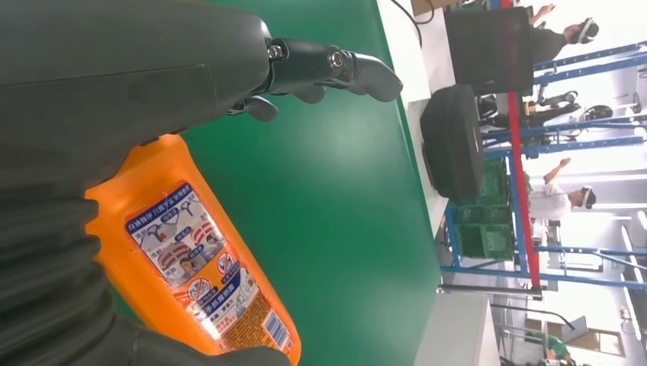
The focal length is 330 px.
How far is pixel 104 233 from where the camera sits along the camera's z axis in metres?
0.177
